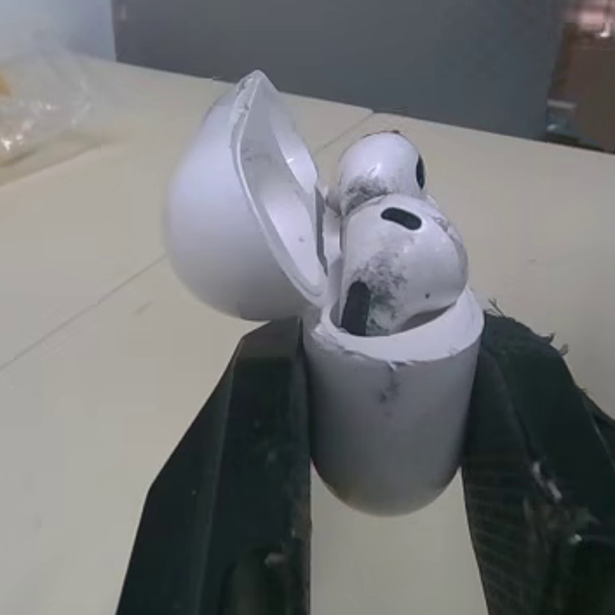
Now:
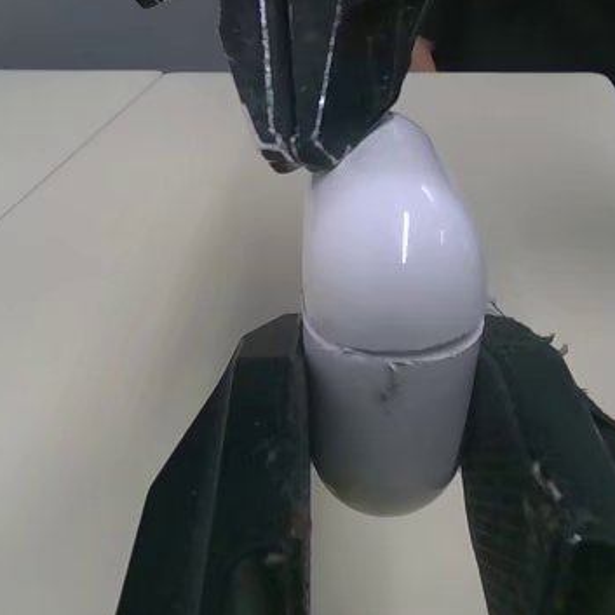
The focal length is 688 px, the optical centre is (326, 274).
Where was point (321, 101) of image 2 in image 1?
moved
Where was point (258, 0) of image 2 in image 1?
moved
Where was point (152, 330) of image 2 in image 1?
hidden
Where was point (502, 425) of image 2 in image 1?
on the gripper
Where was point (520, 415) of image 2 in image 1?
on the gripper
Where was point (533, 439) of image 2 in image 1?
on the gripper
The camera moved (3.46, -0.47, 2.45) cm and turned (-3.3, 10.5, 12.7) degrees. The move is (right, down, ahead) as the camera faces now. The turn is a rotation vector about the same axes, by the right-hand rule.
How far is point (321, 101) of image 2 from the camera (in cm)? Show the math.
In image 1: it moved, so can't triangulate
Depth ≈ 7.0 cm
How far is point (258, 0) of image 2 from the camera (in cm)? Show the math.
In image 1: it moved, so can't triangulate
Depth ≈ 7.7 cm
